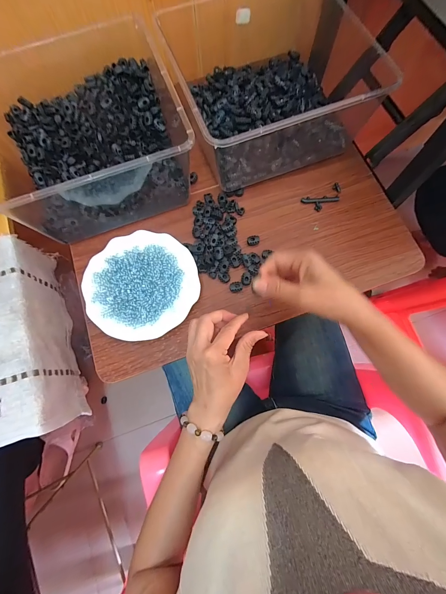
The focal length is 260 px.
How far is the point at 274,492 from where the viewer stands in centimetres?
24.2

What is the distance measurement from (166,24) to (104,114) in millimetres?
203

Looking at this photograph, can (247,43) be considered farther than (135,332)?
Yes

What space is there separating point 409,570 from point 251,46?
789mm

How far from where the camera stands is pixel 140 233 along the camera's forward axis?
447 millimetres

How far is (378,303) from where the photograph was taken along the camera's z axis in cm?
89.7

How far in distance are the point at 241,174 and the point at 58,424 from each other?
0.547 meters

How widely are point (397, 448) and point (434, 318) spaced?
697mm

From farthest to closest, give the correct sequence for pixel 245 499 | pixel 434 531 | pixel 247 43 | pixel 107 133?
pixel 247 43
pixel 107 133
pixel 245 499
pixel 434 531

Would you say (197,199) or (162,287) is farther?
(197,199)

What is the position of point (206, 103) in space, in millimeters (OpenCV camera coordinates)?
(-31, -378, 505)

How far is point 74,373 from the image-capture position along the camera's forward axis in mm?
547

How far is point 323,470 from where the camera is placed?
0.239 metres

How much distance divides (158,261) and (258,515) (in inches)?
13.96

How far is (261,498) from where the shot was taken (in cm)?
24.2

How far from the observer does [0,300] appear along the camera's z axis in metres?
0.464

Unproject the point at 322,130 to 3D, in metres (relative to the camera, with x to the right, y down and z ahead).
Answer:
(0.185, -0.309, 0.480)

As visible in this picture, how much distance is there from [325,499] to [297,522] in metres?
0.030

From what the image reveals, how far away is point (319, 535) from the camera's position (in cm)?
20.3

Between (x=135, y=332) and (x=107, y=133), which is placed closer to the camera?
(x=135, y=332)

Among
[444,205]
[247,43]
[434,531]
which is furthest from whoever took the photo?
[444,205]

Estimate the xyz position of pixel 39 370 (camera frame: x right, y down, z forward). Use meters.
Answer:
(-0.317, 0.127, 0.448)

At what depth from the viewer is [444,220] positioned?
609 millimetres
